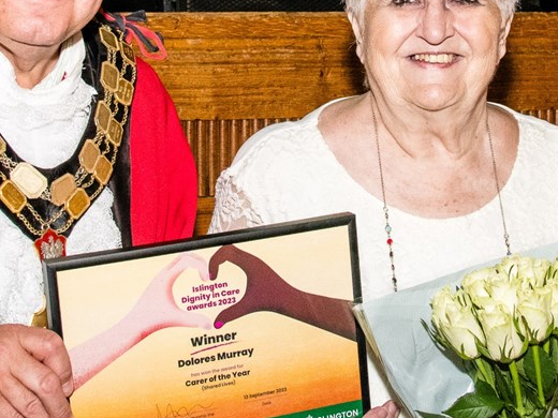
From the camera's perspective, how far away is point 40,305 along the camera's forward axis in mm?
1639

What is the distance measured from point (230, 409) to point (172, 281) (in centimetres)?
19

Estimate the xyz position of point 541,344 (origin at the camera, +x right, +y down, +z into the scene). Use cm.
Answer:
(31, 16, 133)

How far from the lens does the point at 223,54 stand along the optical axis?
2.38 meters

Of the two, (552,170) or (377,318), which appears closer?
(377,318)

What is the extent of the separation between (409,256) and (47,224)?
572 mm

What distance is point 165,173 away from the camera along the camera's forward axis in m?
1.84

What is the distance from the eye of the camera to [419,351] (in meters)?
1.44

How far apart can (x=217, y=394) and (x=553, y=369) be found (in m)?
0.43

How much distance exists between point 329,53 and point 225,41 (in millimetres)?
249

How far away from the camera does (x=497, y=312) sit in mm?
1287

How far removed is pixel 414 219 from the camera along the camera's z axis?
6.06ft

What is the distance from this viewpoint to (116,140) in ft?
5.75

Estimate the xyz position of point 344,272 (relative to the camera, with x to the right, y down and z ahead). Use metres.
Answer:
(0.09, 0.08, 1.51)

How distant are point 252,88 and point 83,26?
2.47 feet

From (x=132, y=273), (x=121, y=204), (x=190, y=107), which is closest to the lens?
(x=132, y=273)

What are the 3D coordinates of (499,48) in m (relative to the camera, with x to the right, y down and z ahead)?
(0.37, -0.27, 1.85)

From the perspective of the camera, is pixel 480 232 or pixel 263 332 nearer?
pixel 263 332

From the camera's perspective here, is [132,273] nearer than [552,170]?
Yes

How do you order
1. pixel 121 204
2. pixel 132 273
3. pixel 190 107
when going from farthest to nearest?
pixel 190 107 > pixel 121 204 > pixel 132 273

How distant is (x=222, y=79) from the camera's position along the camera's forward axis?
239cm

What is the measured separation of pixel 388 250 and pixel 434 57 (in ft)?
1.05

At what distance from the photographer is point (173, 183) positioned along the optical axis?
186 centimetres
